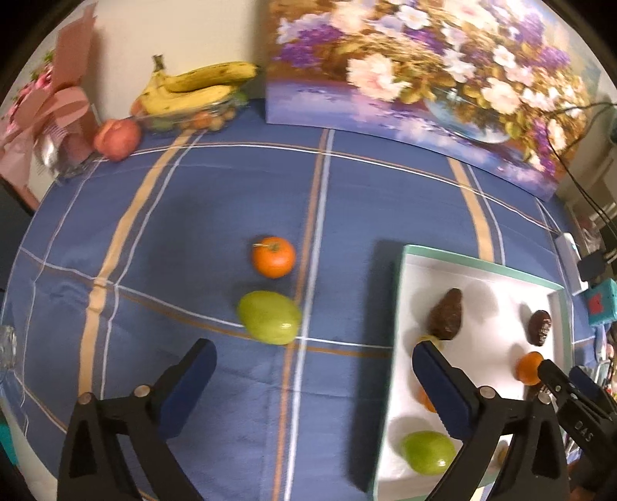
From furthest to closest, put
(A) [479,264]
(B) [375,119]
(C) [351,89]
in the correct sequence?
(B) [375,119] → (C) [351,89] → (A) [479,264]

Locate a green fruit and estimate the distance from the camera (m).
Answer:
[269, 317], 0.164 m

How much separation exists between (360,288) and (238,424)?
16.0 centimetres

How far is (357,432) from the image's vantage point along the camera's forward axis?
160mm

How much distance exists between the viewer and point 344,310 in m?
0.20

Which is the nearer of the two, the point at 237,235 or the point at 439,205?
the point at 237,235

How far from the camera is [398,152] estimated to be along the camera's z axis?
297 millimetres

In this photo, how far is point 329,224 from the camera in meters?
0.23

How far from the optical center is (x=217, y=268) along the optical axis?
0.21m

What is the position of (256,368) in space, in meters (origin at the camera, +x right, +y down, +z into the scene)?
(-0.045, 0.080, 0.179)

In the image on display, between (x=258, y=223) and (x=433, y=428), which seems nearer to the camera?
(x=433, y=428)

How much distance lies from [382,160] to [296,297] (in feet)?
0.72

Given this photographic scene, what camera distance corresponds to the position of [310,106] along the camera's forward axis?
0.28 m

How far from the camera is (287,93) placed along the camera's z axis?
0.27 m

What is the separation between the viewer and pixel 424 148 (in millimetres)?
308

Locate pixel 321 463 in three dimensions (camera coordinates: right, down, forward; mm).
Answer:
(8, 159, 147)

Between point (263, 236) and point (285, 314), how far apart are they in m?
0.09

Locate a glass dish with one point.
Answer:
(182, 121)

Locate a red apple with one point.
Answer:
(117,140)

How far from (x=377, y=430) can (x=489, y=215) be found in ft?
1.00

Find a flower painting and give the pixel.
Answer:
(424, 77)
